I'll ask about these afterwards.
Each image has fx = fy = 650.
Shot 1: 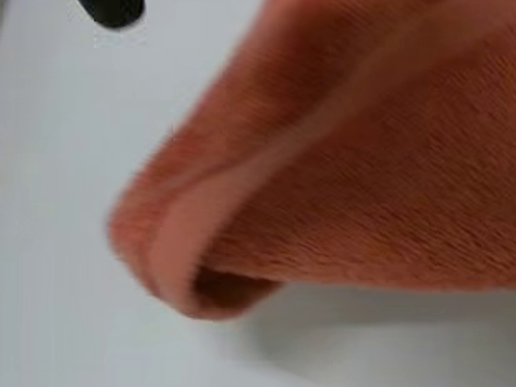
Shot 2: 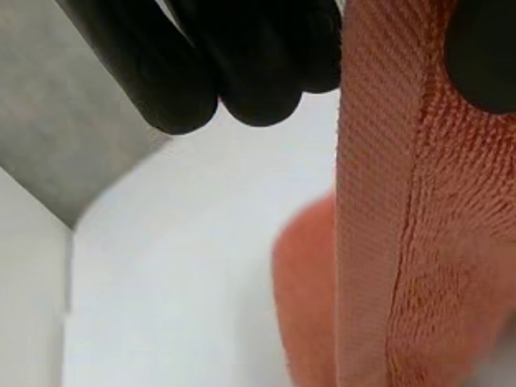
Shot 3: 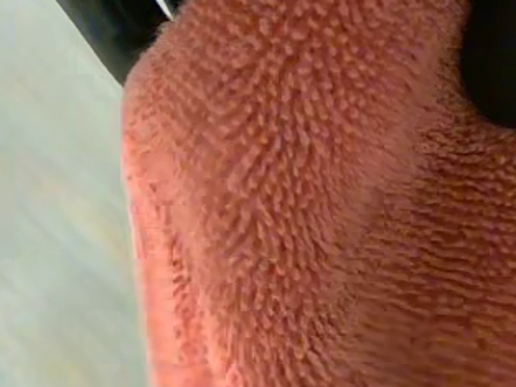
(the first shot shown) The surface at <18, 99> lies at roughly 21.3 inches from the camera.
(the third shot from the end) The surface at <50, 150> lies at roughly 18.0 inches from the camera.
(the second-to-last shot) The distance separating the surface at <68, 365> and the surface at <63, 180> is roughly 9.4 inches.
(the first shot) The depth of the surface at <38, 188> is 17.8 inches.
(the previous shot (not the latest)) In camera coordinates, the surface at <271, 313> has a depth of 15.1 inches.
